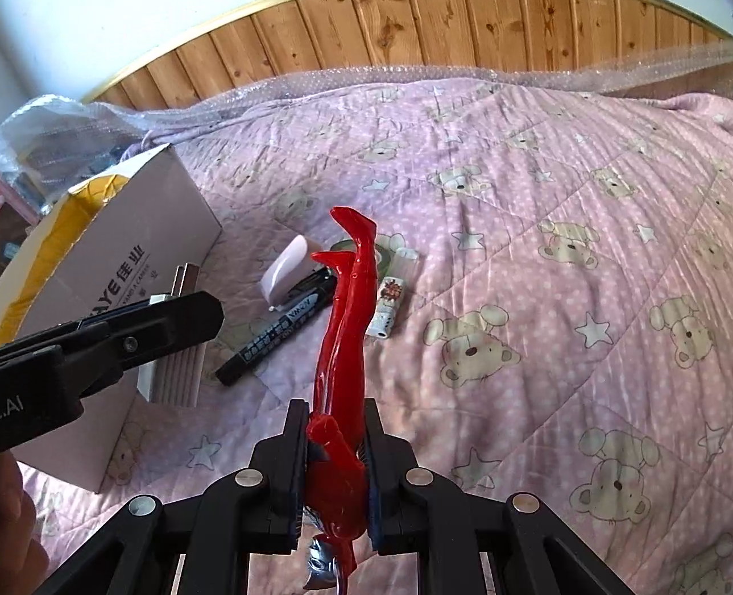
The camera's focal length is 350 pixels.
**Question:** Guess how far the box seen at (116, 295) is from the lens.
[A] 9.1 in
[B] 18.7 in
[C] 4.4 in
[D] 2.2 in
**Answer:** A

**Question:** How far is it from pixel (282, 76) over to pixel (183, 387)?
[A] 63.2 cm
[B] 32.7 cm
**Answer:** A

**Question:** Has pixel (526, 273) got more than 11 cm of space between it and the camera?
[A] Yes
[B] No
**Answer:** A

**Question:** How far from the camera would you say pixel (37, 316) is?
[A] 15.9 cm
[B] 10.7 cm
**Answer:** A

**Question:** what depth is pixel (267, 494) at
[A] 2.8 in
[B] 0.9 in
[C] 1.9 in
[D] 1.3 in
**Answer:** A

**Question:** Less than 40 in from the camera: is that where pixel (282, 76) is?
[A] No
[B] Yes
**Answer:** B

